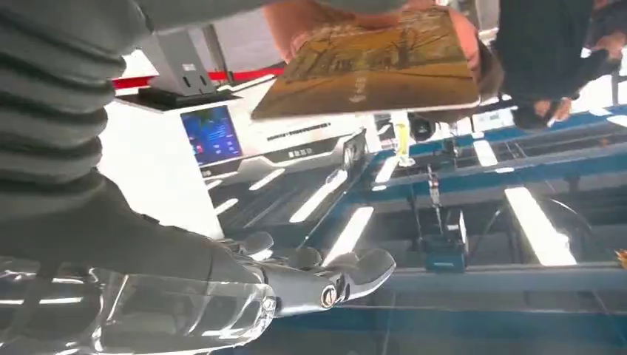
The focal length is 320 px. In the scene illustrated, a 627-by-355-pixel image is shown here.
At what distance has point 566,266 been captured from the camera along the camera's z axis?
1.87m

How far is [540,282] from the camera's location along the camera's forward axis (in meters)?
1.94

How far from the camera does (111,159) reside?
91.80 inches

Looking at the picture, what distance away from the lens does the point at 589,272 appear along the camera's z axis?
1.81 meters

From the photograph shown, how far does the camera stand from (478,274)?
206.3 centimetres
